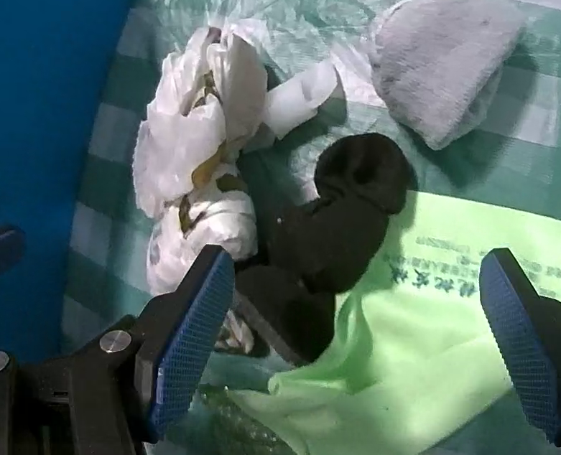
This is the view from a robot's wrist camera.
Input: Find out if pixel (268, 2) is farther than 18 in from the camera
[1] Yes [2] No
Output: 2
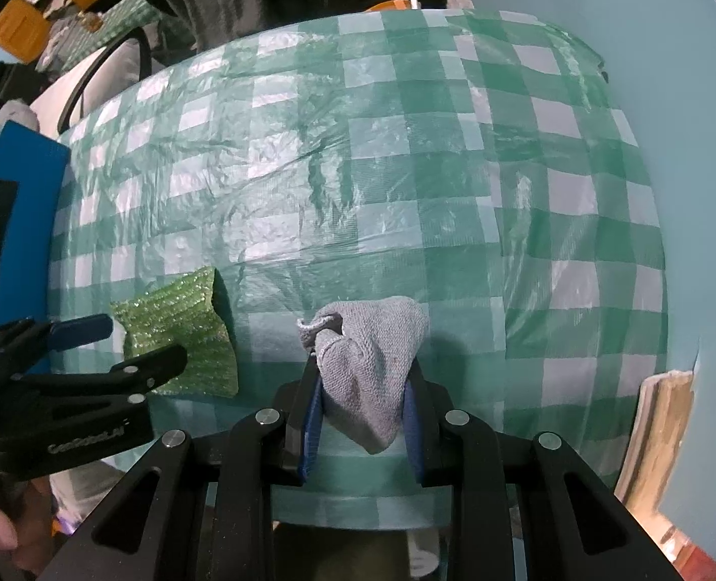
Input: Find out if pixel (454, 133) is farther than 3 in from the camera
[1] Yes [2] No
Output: 1
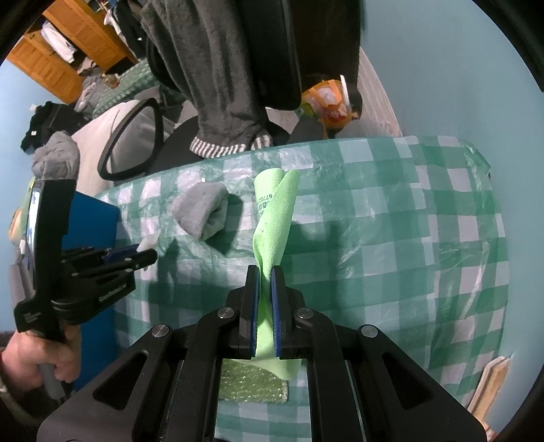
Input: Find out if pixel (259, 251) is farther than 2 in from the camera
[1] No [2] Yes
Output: 2
